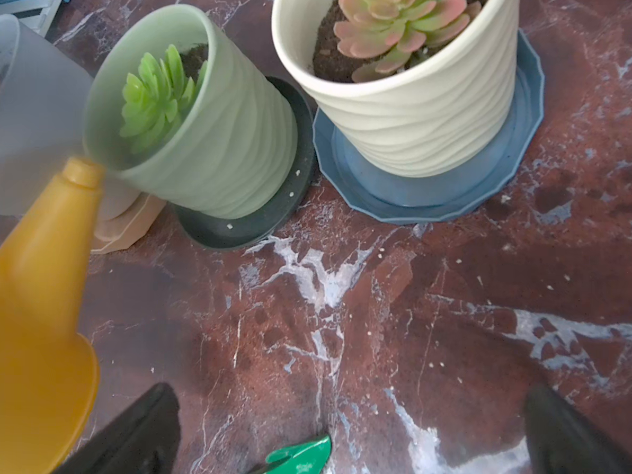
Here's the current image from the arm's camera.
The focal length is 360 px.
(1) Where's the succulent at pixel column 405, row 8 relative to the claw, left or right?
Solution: right
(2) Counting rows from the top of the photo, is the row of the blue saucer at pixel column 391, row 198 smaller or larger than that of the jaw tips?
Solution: smaller
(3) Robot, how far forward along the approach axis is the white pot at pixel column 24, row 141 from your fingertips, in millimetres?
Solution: 148 millimetres
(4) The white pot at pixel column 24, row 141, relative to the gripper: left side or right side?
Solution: left
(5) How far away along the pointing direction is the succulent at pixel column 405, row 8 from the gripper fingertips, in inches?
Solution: 4.2 inches
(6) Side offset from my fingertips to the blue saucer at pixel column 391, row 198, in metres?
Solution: right by 0.024 metres
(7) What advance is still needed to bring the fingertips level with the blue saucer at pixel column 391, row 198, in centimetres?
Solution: 13.3 centimetres
